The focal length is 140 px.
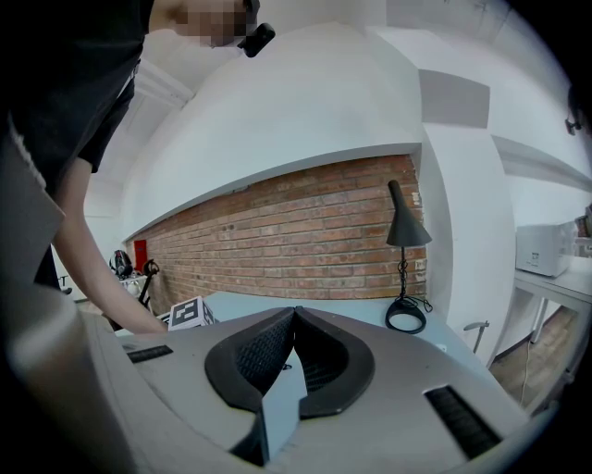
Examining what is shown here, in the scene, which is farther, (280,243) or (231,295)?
(231,295)

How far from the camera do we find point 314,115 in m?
0.518

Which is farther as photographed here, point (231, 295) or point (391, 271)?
point (231, 295)

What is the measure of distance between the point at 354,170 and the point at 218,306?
39.57 inches

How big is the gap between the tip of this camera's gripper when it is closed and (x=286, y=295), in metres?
0.690

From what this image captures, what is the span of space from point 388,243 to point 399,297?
0.284m

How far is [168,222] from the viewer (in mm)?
1187

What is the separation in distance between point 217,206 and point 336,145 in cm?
83.1

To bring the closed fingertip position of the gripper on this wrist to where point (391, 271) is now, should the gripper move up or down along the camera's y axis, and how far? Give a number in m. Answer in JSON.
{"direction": "down", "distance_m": 0.098}

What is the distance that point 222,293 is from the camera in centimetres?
89.1

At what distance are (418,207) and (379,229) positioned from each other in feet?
0.714

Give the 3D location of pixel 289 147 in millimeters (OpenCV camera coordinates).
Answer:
(-30, -411, 567)

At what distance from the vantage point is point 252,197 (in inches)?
31.40

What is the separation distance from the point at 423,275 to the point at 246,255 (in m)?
0.951

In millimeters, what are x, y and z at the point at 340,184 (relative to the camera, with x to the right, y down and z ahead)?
(216, -259, 630)

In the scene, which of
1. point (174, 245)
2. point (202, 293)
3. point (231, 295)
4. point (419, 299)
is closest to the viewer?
point (419, 299)

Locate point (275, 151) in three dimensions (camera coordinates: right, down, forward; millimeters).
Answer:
(-96, -409, 591)

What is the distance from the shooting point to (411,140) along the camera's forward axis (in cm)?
39.5

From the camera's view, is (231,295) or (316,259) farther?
(231,295)

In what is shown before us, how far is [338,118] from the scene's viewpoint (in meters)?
0.486

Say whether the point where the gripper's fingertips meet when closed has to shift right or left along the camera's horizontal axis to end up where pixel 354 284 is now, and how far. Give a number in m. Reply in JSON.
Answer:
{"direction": "right", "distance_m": 0.289}

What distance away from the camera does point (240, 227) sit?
0.833m

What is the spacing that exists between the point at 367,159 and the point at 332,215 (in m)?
0.325

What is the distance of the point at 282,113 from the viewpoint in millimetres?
572

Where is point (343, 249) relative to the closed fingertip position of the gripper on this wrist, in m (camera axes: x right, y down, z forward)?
(0.232, -0.003, 0.532)

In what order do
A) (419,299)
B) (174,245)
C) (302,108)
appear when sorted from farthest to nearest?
1. (174,245)
2. (302,108)
3. (419,299)

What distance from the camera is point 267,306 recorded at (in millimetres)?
664
